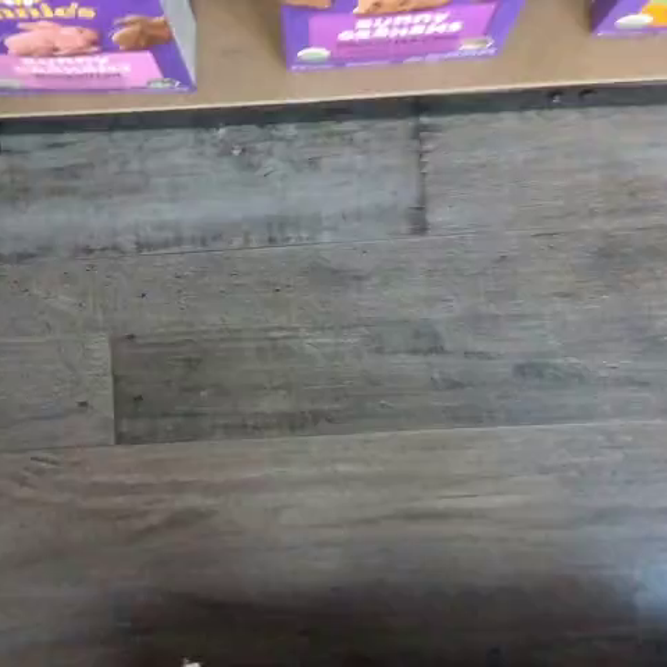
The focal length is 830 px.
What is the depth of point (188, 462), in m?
0.621
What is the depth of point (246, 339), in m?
0.622
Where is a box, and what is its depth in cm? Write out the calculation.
Position in the image: (330, 34)
Endpoints: (285, 35), (507, 35)
Size in pixels = 507 - 285 = 222 px
Actual size ≈ 13.7 cm
Depth = focal length × actual size / size in pixels = 830 × 13.7 / 222 = 51.2 cm
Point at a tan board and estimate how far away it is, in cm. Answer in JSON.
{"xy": [552, 49], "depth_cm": 55.2}
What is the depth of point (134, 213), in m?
0.636
